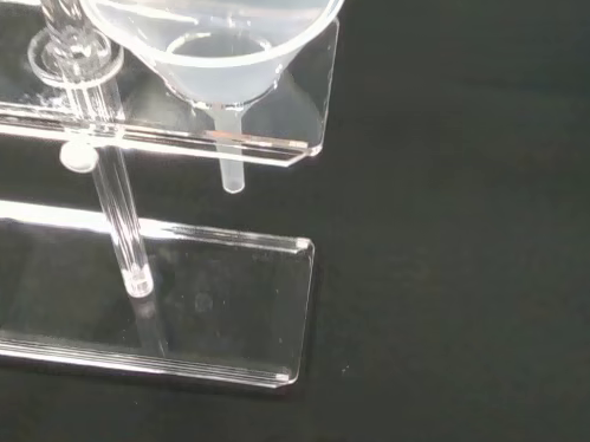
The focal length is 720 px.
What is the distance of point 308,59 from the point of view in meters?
0.281

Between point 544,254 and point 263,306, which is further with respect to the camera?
point 544,254

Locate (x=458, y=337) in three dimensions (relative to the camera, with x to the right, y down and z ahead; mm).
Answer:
(95, 68, 422)

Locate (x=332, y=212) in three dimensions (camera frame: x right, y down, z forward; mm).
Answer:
(25, -6, 472)

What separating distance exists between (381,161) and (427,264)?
0.286 ft

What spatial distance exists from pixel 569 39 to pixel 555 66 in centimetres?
3.7

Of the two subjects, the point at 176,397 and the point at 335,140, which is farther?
the point at 335,140

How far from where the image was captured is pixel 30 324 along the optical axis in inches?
16.28

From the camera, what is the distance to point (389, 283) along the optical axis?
44.2 centimetres

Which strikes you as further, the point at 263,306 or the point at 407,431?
the point at 263,306

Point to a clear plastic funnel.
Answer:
[213,13]

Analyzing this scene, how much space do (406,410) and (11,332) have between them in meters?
0.225

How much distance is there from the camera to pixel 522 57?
1.869 feet

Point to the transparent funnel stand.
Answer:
(111, 284)

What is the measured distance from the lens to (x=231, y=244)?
0.452 m

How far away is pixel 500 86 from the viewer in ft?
1.800

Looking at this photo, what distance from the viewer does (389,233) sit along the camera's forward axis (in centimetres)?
46.4

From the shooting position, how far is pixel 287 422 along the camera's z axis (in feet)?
1.269

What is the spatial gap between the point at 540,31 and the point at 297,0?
39.0cm
